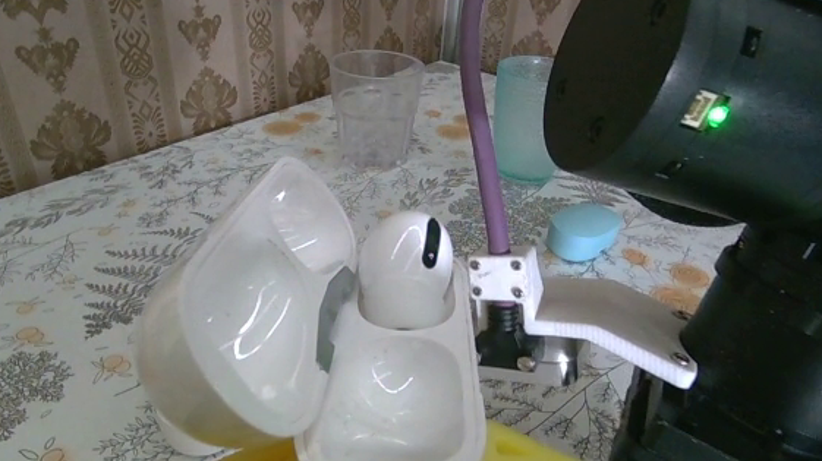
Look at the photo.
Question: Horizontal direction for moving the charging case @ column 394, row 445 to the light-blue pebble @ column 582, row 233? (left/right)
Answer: Right.

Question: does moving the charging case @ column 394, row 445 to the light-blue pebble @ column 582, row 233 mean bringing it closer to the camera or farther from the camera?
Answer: Farther.

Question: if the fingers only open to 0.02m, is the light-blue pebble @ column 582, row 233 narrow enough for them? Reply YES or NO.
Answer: NO.

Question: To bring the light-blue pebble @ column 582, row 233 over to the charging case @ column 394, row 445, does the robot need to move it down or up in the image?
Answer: Down.

